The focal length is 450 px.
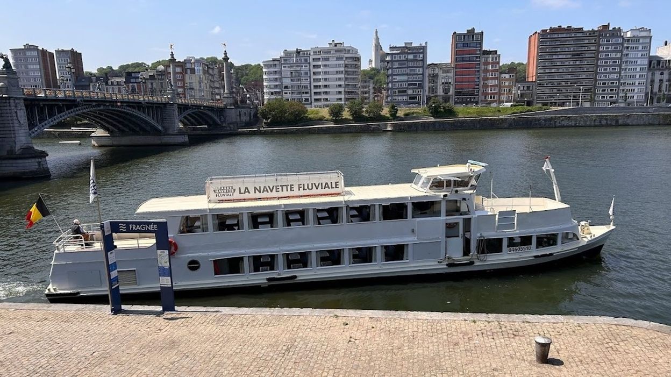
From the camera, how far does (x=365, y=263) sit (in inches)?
678

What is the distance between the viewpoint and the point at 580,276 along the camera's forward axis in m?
18.0

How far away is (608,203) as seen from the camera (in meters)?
29.9

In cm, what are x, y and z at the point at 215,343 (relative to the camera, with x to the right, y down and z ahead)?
(-278, 360, 1058)

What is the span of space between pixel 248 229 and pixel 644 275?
1564cm

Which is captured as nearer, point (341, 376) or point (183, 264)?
point (341, 376)

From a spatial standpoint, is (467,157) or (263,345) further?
(467,157)

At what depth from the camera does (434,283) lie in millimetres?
17297

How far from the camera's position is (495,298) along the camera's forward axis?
53.0ft

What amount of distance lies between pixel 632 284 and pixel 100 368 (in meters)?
17.9

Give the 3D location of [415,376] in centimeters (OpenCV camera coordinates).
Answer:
(159, 373, 902)

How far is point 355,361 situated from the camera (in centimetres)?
962

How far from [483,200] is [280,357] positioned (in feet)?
45.1

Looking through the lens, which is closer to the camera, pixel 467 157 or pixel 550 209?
pixel 550 209

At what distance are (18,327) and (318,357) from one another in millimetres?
7992

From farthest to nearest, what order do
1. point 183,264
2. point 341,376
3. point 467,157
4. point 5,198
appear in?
point 467,157 → point 5,198 → point 183,264 → point 341,376

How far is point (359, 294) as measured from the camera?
1664cm

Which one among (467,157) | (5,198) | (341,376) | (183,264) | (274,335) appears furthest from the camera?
(467,157)

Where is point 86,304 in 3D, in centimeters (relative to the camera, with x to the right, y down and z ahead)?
(-788, 367, 1438)

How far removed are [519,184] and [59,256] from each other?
32917 millimetres

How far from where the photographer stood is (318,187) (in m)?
17.2

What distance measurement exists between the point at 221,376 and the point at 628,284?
51.4 feet

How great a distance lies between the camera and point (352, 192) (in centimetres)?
1802
